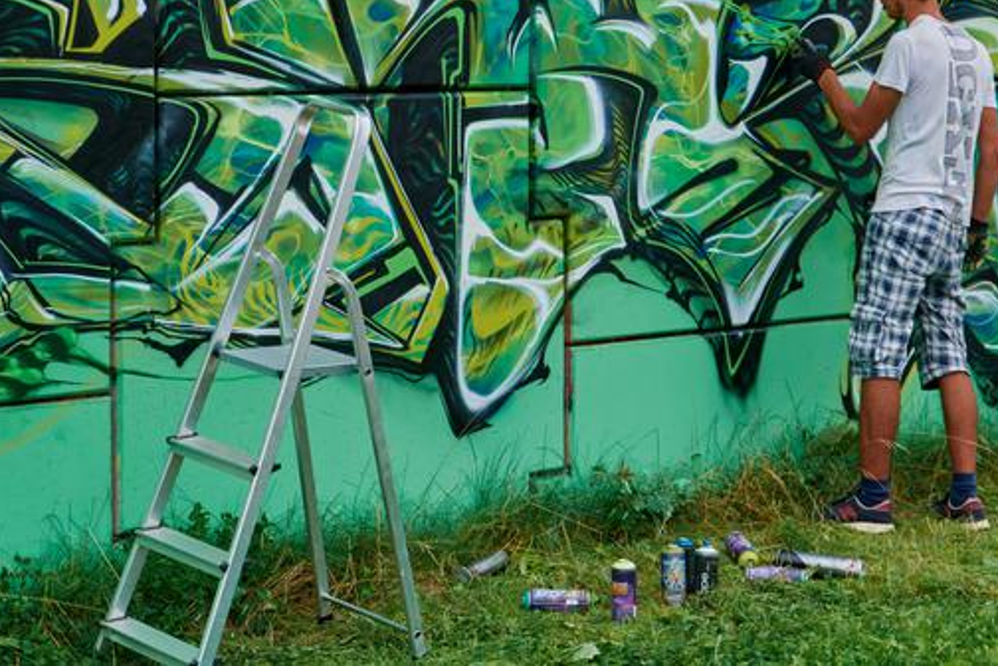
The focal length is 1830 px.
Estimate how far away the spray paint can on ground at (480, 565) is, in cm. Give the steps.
Edge pixels: (459, 578), (508, 554)
Physical span ≈ 17.7 cm
Span in pixels = sqrt((508 - 459)^2 + (578 - 554)^2) = 55 px
Distance = focal length * physical span / span in pixels = 1830 * 17.7 / 55 = 588.9 cm
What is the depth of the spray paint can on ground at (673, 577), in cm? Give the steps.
Edge pixels: (673, 543), (673, 604)
Physical span ≈ 19.1 cm
Span in pixels = 604 - 543 = 61 px
Distance = focal length * physical span / span in pixels = 1830 * 19.1 / 61 = 573.0 cm
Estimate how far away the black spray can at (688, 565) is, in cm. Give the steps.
Edge pixels: (683, 537), (694, 593)
Physical span ≈ 17.9 cm
Span in pixels = sqrt((694 - 683)^2 + (593 - 537)^2) = 57 px
Distance = focal length * physical span / span in pixels = 1830 * 17.9 / 57 = 574.7 cm
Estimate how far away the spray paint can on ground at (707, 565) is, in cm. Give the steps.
Edge pixels: (705, 542), (707, 592)
Physical span ≈ 15.7 cm
Span in pixels = sqrt((707 - 705)^2 + (592 - 542)^2) = 50 px
Distance = focal length * physical span / span in pixels = 1830 * 15.7 / 50 = 574.6 cm
